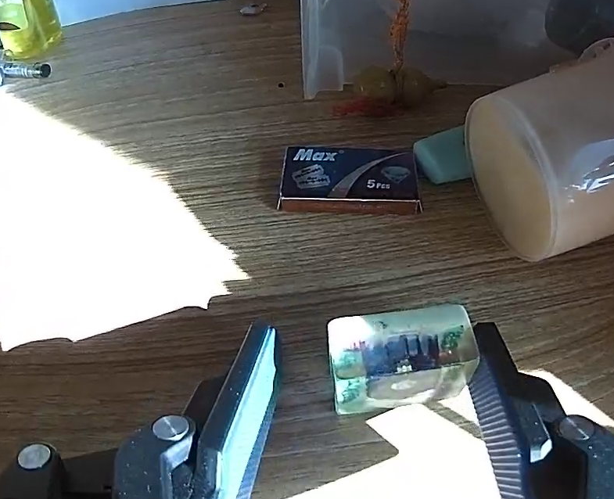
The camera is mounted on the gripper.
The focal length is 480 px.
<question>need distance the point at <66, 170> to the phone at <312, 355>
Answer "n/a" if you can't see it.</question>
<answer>n/a</answer>
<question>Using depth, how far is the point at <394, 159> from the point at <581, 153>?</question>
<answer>7.3 cm or so.</answer>
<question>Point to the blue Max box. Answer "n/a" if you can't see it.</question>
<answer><349, 179></answer>
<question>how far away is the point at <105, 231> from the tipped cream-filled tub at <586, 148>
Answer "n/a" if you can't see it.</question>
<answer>Roughly 16.0 cm.</answer>
